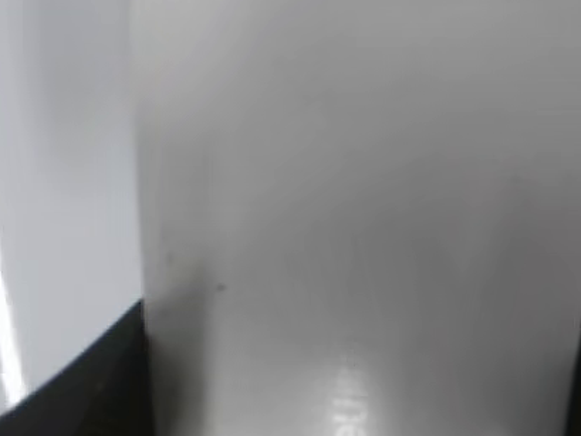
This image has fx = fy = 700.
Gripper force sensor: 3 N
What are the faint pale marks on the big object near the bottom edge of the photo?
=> Blurry lettering, turned sideways
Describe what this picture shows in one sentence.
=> A blurry close-up of a smooth grey object with faint white lettering near the bottom, a paler grey area to its left, and dark patches in the lower corners.
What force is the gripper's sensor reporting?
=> 3 N
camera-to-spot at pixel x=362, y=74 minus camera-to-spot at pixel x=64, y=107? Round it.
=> -5 centimeters
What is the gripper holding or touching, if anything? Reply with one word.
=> Unclear
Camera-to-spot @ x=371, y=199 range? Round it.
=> 9 centimeters
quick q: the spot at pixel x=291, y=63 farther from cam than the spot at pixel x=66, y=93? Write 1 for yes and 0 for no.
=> 0
